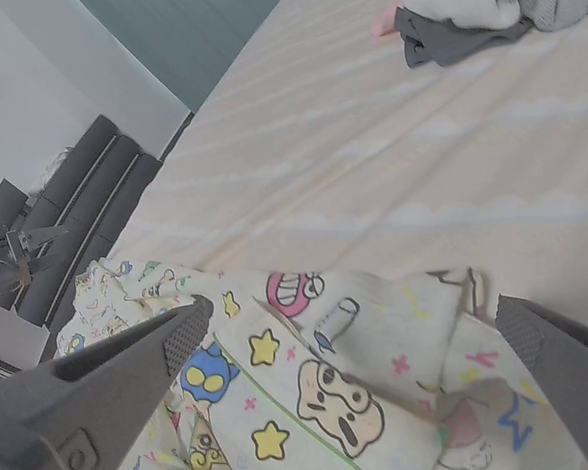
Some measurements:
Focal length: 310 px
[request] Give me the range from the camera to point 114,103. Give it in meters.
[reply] 1.733 m.
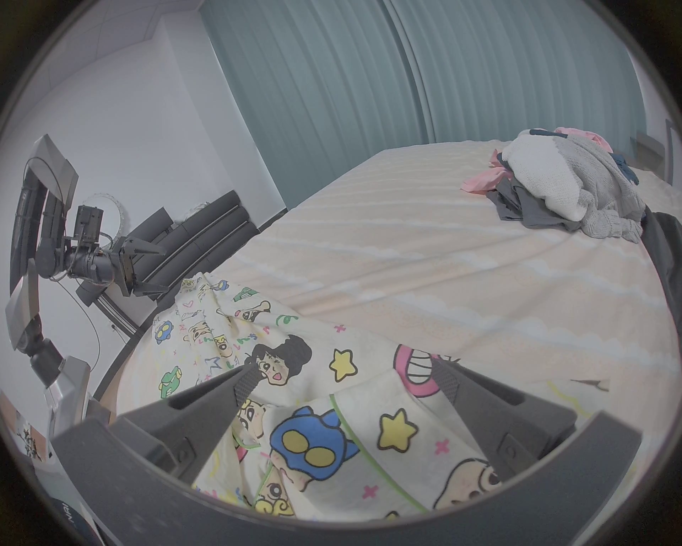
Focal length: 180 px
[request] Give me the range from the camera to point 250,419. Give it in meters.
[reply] 0.105 m.
